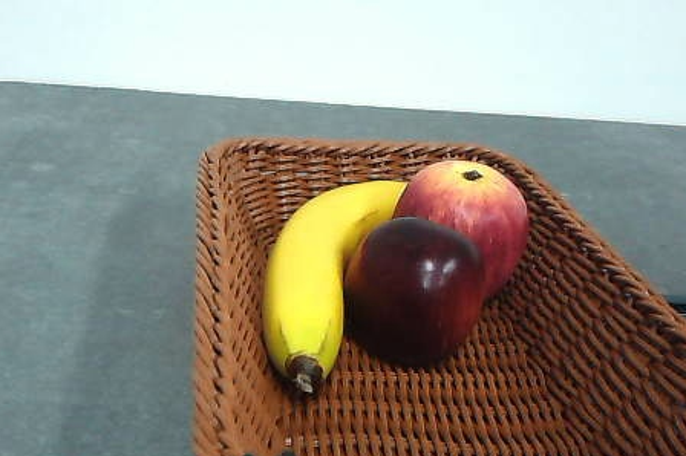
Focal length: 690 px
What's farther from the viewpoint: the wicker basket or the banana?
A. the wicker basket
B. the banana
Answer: B. the banana
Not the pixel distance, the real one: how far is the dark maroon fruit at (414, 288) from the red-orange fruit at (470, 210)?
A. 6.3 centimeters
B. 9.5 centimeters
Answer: A. 6.3 centimeters
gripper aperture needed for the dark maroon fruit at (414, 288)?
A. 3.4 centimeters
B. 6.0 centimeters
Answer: B. 6.0 centimeters
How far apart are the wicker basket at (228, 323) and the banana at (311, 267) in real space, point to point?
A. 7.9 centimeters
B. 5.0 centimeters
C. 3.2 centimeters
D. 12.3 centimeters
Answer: A. 7.9 centimeters
